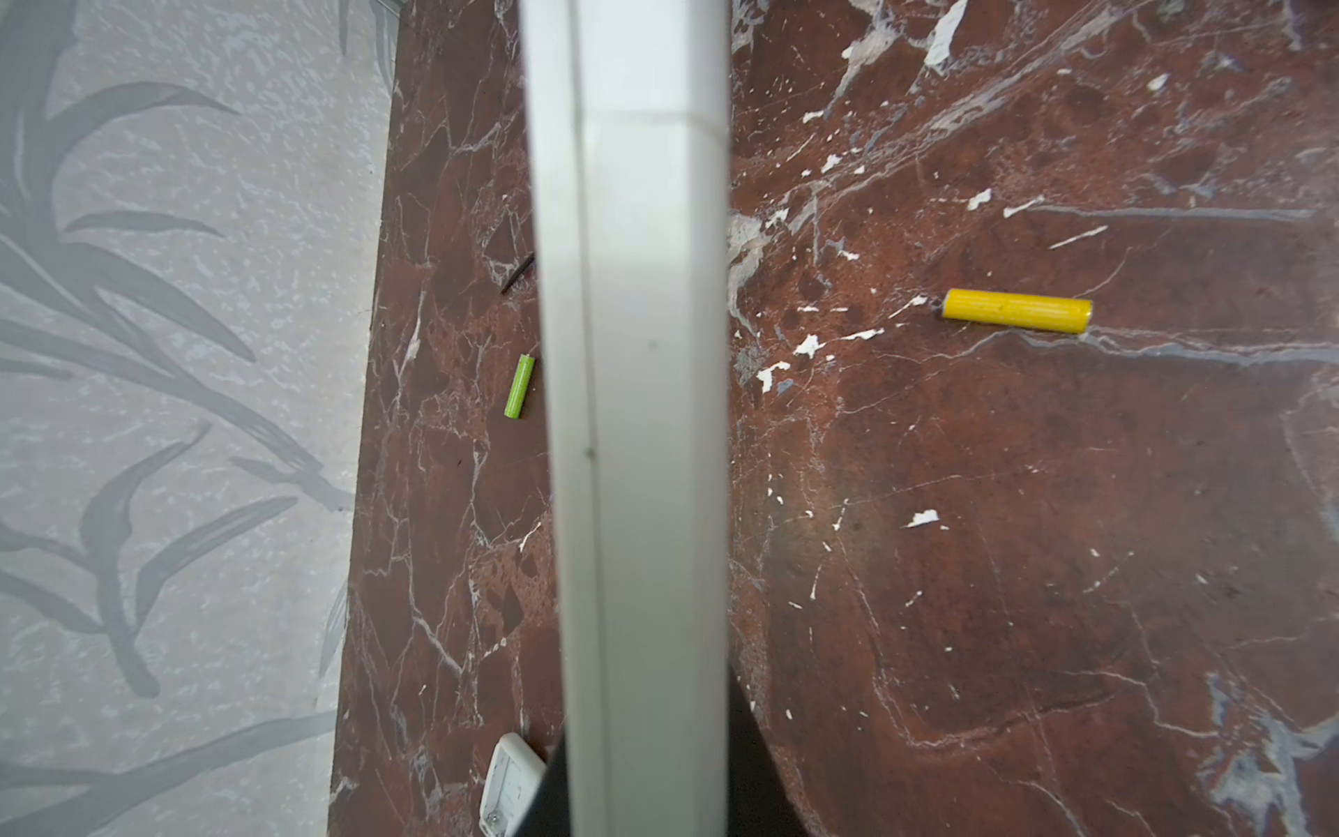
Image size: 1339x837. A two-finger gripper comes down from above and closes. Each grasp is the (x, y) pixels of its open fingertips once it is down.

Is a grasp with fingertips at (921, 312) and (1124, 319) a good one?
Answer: Yes

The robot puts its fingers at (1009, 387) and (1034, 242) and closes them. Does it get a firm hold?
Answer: Yes

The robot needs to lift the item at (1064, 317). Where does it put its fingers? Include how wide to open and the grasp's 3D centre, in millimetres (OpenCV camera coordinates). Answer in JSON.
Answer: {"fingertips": [[999, 361], [1027, 268]], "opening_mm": 32, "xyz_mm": [125, -35, 170]}

